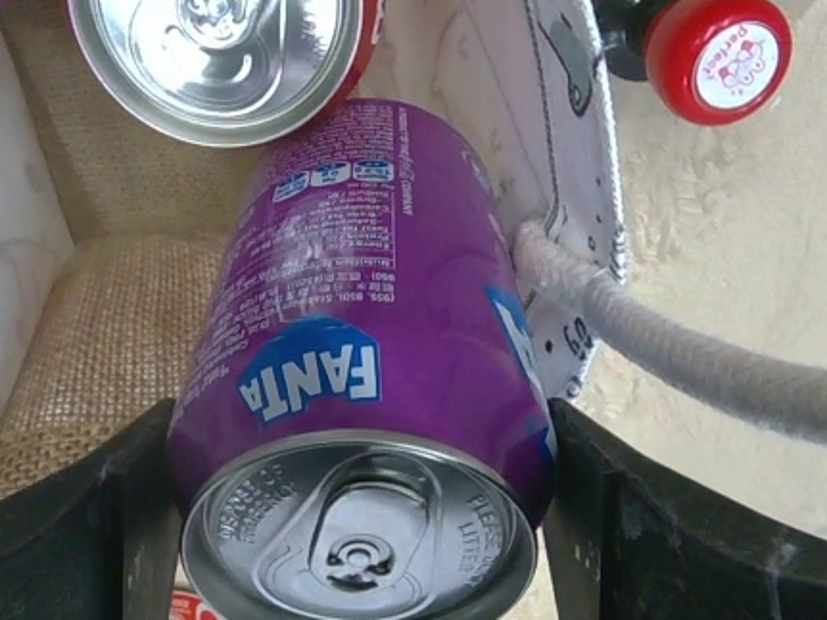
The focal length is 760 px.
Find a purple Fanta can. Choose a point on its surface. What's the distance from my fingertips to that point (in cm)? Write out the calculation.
Where the fingertips would meet: pixel (363, 411), depth ≈ 15.0 cm
Purple Fanta can: pixel (363, 446), depth ≈ 10.4 cm
Forward = object depth - fingertip depth = 10.4 - 15.0 = -4.6 cm
Right of the fingertips ≈ 0.0 cm
Down from the fingertips ≈ 0.0 cm
Total distance = √(forward² + right² + down²) = √((-4.6)² + 0.0² + 0.0²) = 4.6 cm
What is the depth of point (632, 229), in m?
0.318
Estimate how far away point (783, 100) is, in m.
0.292
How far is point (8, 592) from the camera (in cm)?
6.9
